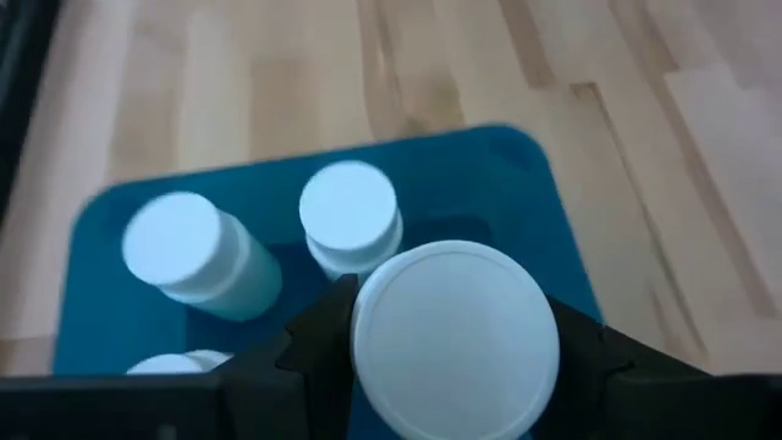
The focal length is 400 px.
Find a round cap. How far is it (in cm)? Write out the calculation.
Position in the image: (457, 340)
Endpoints: (353, 341), (557, 338)
Size in pixels = sqrt((557 - 353)^2 + (341 - 338)^2) = 204 px
Real size: about 3.8 cm
Distance from the camera = focal length * real size / size in pixels = 400 * 3.8 / 204 = 7.5 cm
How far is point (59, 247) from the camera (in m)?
0.228
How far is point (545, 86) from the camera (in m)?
0.256
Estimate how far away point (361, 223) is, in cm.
14.4
